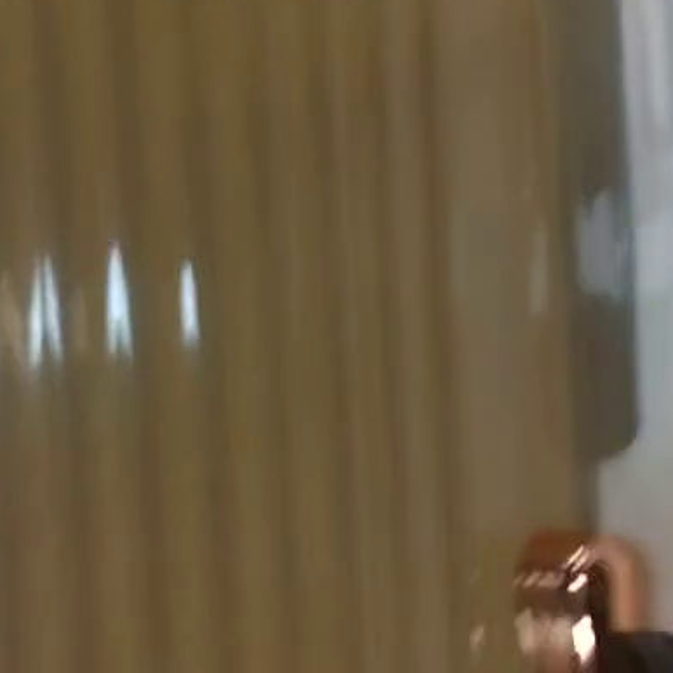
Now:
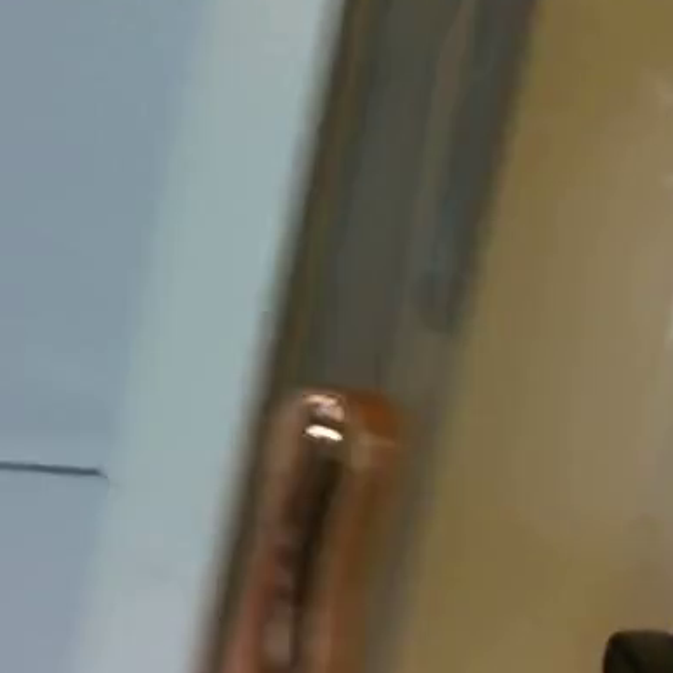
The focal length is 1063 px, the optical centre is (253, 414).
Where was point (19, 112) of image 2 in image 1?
out of view
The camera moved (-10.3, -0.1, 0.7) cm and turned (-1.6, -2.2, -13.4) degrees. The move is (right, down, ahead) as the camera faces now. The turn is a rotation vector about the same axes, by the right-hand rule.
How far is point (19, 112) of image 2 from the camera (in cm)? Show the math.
Match in image 1: out of view, so can't triangulate
Depth by eye ≈ 42.7 cm
